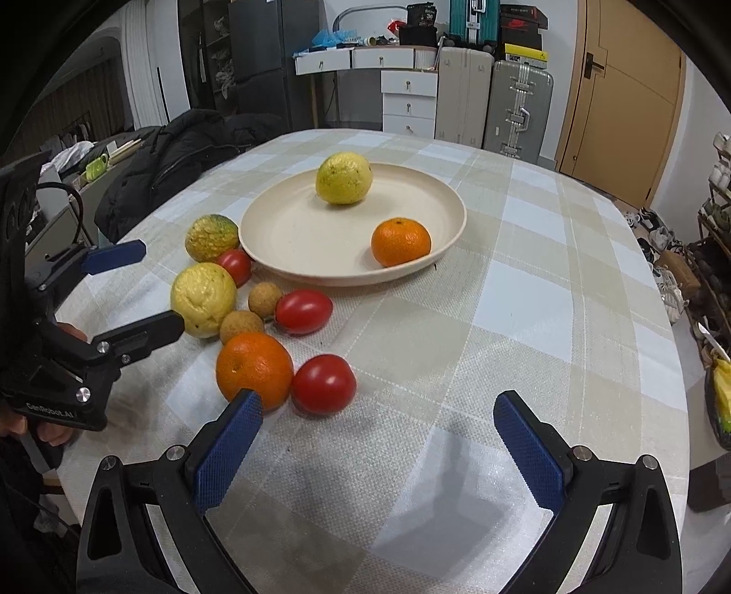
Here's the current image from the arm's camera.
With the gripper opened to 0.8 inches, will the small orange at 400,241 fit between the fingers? no
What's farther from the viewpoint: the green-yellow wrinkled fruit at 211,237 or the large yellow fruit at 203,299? the green-yellow wrinkled fruit
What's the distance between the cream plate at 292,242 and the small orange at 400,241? 4.3 inches
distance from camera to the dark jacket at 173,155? 20.9 inches
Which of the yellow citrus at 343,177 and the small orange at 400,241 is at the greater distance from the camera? the yellow citrus
